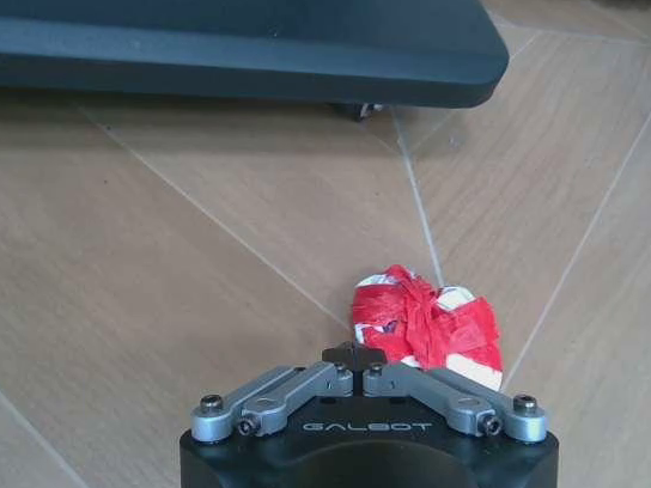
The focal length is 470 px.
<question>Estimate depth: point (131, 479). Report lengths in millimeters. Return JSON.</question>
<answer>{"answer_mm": 207}</answer>
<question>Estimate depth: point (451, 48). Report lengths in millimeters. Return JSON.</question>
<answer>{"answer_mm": 287}</answer>
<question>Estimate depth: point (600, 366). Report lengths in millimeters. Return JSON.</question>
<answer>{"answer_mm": 289}</answer>
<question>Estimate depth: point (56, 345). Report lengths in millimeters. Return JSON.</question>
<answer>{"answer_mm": 233}</answer>
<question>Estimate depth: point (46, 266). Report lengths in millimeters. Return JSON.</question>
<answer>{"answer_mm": 254}</answer>
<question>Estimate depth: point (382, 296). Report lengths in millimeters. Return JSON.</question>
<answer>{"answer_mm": 244}</answer>
